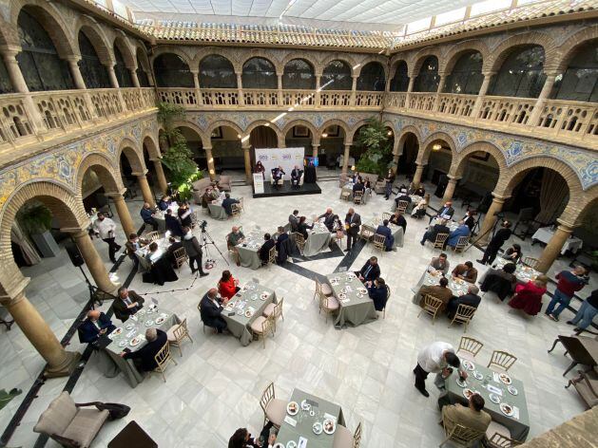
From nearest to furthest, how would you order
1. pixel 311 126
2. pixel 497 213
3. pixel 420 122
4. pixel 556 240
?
pixel 556 240 → pixel 497 213 → pixel 420 122 → pixel 311 126

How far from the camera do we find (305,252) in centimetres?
1075

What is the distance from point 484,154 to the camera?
49.9 feet

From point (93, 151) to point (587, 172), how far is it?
15055mm

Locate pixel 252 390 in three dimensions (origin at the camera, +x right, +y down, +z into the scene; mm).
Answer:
(-1047, 3743, 6067)

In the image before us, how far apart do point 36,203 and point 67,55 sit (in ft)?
18.9

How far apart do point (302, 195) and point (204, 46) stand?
375 inches

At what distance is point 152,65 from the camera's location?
14587mm

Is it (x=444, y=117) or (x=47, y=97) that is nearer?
(x=47, y=97)

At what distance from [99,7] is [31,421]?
11.4m

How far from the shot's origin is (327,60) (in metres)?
15.8

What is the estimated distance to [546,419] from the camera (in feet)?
18.4

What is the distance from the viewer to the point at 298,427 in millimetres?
4628

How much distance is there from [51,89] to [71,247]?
15.8 ft

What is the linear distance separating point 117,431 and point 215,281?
182 inches

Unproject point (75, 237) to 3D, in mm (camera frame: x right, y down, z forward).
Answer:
(-6292, 390, 7608)

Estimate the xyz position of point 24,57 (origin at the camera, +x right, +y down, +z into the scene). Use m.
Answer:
(-7.18, -4.36, 7.06)

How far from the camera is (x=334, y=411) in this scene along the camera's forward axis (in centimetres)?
481

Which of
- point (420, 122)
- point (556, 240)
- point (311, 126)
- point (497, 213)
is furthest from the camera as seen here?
point (311, 126)

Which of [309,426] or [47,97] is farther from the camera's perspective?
[47,97]

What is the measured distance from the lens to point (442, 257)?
868 cm

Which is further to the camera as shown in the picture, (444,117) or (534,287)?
(444,117)

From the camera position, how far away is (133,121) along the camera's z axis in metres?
11.2
